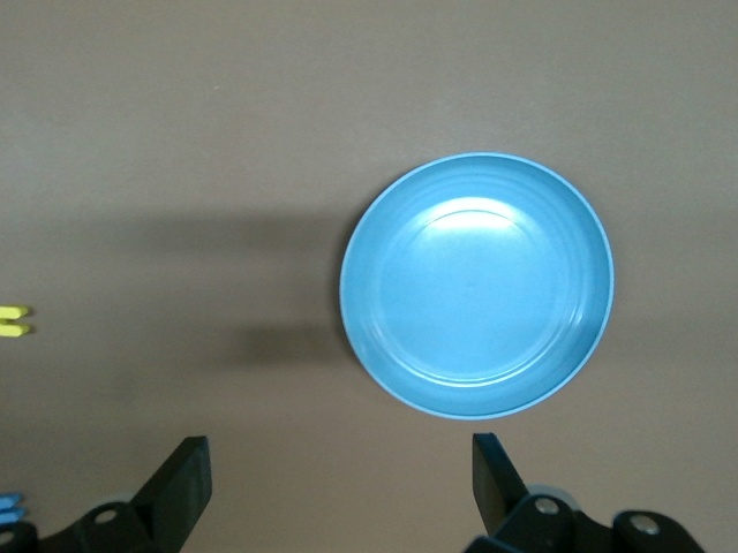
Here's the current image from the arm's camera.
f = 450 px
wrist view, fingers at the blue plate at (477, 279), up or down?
up
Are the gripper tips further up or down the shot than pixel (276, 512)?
up
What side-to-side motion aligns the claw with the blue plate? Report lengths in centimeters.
right 9.4
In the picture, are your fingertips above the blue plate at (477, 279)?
no
